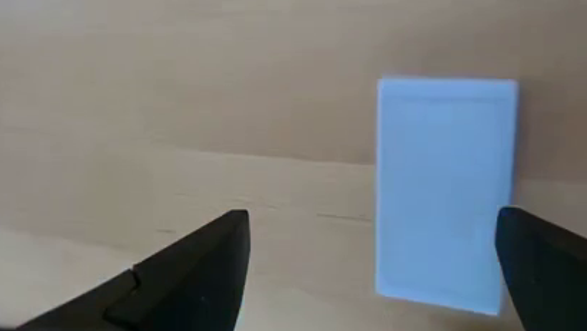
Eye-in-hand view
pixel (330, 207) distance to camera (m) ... 0.15
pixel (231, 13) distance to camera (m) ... 0.15
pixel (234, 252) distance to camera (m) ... 0.09
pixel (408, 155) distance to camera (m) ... 0.12
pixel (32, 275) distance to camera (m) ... 0.24
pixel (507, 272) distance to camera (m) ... 0.10
